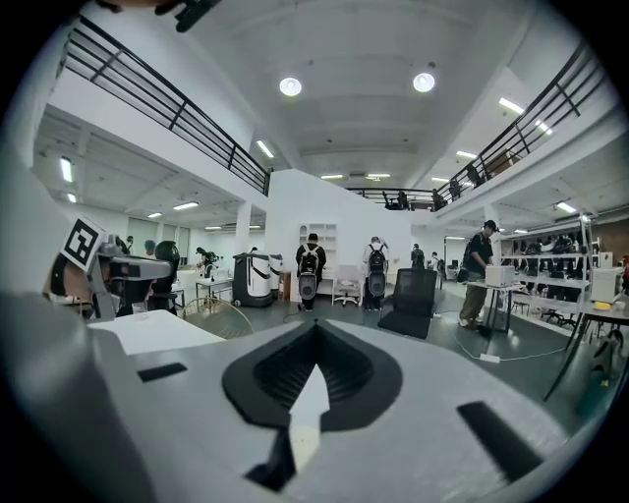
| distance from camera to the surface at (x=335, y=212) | 3.68 m. |
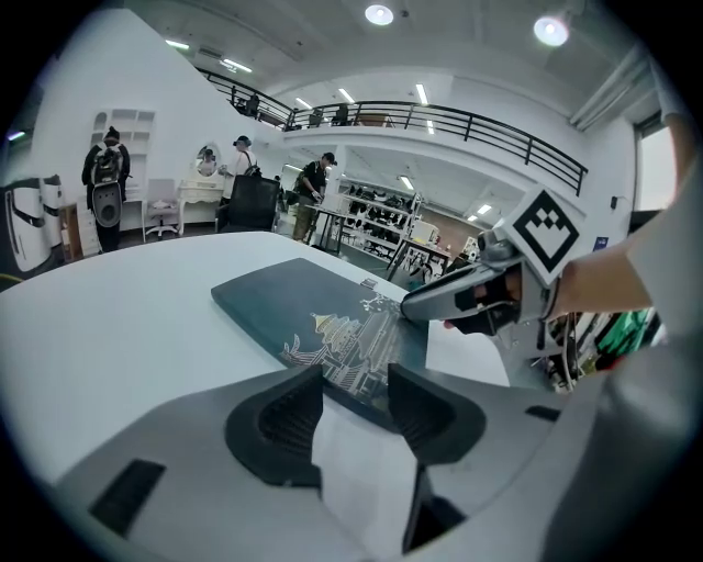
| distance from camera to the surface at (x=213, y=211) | 2.44 m. |
